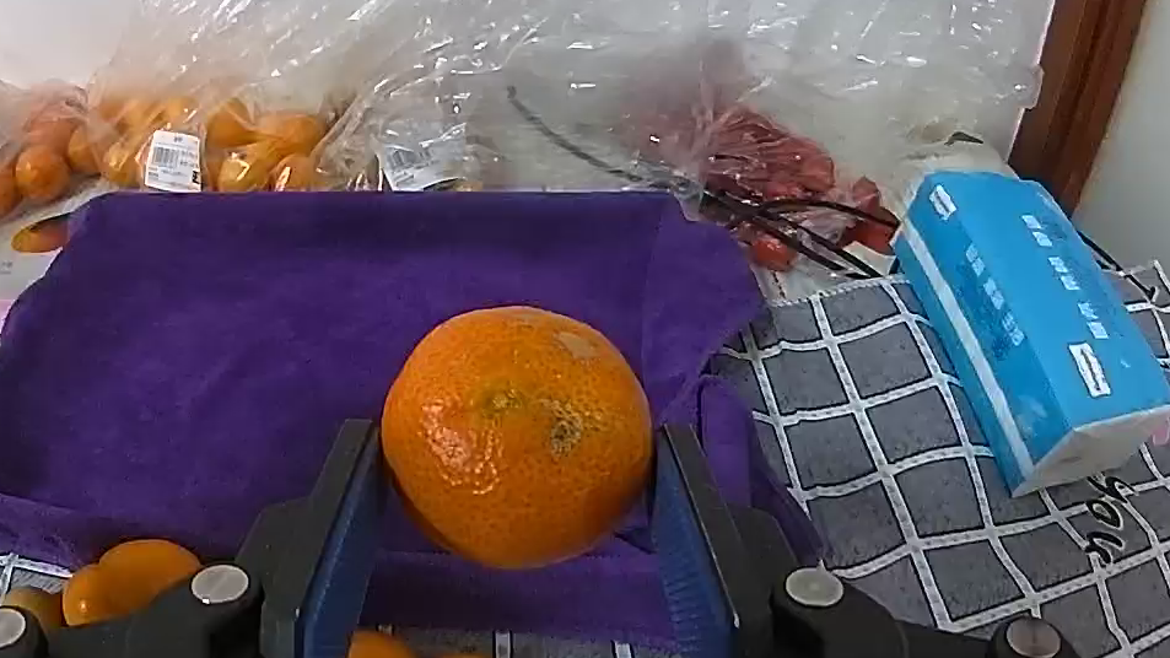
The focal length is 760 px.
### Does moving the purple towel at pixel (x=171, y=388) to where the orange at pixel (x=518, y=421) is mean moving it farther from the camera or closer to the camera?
closer

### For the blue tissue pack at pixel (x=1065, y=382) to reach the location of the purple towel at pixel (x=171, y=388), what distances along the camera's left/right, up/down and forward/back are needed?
left 38.5 cm, down 1.2 cm and forward 8.4 cm

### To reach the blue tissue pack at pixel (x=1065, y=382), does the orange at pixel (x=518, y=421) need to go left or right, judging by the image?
right

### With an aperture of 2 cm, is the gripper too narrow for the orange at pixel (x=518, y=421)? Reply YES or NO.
YES

